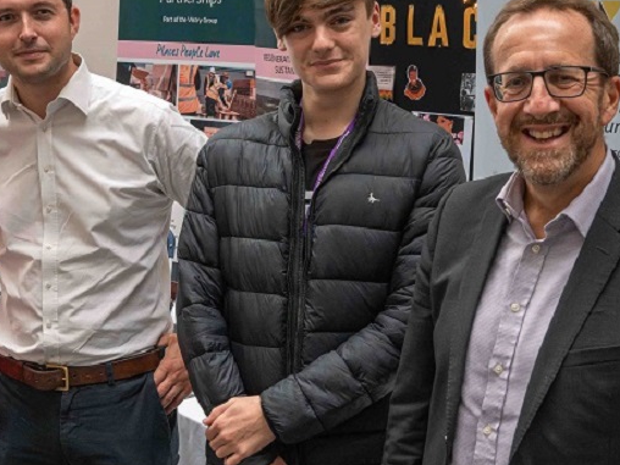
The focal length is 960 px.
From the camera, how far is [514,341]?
121 centimetres

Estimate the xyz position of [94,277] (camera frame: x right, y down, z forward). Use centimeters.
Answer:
(-42, 9, 185)

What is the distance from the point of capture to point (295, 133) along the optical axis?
1.54m

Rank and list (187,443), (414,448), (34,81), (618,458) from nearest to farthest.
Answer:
1. (618,458)
2. (414,448)
3. (34,81)
4. (187,443)

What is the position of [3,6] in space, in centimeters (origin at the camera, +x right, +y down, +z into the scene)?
(-57, -42, 176)

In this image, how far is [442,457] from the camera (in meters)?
1.29

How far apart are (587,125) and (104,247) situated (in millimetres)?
1007

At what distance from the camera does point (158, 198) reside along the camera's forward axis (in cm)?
192

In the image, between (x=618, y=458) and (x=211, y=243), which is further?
(x=211, y=243)

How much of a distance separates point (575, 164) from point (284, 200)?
0.49 m

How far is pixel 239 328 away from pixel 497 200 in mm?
490

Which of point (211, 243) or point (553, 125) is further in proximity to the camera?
point (211, 243)

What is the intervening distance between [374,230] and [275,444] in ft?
1.21

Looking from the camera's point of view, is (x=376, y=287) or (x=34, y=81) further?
(x=34, y=81)

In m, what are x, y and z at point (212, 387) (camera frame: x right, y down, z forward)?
(-0.16, 0.25, 1.53)

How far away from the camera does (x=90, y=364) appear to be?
1845mm

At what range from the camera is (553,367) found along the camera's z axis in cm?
114

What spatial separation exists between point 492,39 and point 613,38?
14 centimetres

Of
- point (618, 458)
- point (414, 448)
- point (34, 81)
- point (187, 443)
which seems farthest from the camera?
point (187, 443)

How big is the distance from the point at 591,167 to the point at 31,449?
3.96 feet

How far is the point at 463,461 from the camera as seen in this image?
1.28m

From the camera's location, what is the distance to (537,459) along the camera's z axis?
1167mm

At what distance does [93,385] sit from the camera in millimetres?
1836
